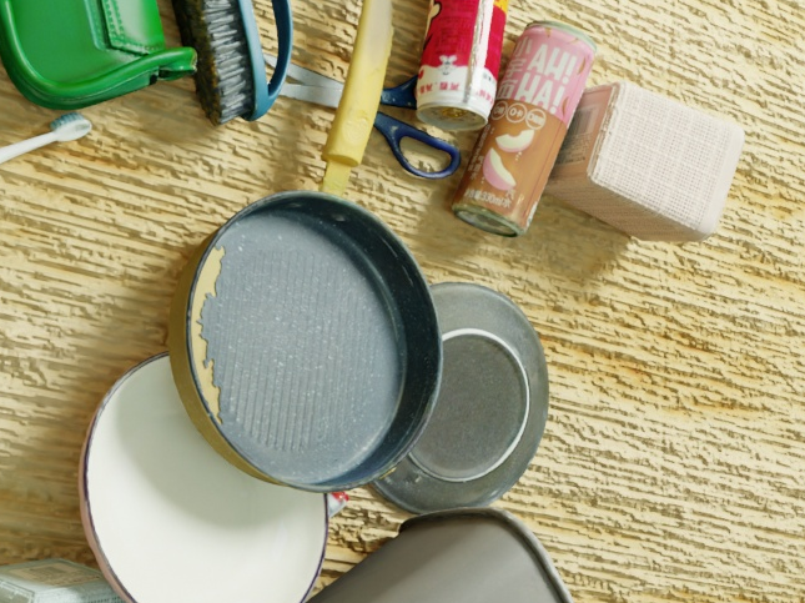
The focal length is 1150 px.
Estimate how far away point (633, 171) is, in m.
0.80
